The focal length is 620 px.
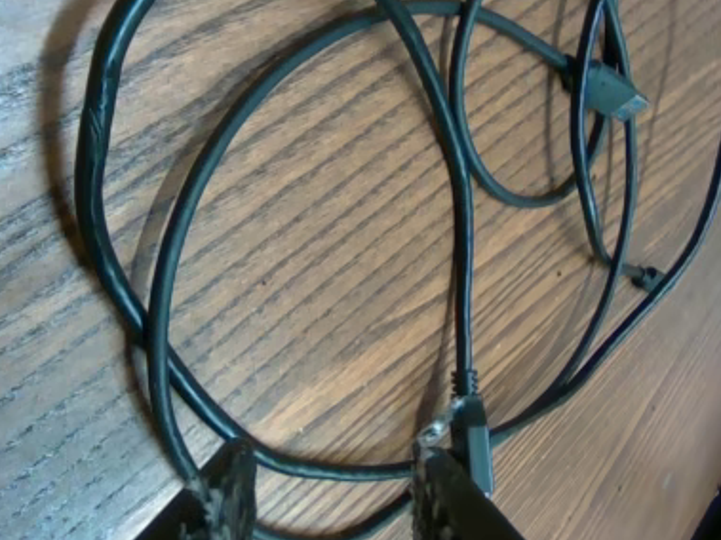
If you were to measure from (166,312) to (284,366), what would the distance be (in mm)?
40

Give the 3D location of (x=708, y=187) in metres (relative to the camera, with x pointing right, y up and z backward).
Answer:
(0.193, 0.046, -0.345)

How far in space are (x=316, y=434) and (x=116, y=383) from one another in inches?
2.42

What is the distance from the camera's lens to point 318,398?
0.165m

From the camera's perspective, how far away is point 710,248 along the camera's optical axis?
1.226ft

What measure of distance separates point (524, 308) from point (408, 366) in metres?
0.065

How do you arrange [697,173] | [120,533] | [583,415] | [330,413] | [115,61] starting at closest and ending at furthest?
[115,61], [120,533], [330,413], [583,415], [697,173]

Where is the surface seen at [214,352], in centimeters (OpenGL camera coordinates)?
(-3.3, -1.8, -13.8)

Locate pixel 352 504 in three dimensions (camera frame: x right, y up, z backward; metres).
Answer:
(-0.002, -0.070, -0.185)

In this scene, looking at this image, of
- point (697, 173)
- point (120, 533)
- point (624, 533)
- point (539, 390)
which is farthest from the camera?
point (624, 533)

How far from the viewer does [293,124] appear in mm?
141

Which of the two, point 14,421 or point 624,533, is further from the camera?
point 624,533

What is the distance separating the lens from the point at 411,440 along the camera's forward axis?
19.9 centimetres

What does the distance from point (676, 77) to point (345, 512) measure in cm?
24.5

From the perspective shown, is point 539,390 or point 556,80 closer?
point 556,80

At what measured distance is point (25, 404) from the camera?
0.366 ft

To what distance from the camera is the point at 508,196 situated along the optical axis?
0.203 meters

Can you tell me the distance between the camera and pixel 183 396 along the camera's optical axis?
0.438 feet

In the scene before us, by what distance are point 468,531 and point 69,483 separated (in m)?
0.089

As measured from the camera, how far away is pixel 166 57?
0.117m

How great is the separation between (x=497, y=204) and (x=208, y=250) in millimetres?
109

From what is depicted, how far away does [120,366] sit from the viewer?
12.3cm

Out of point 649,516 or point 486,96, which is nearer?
point 486,96
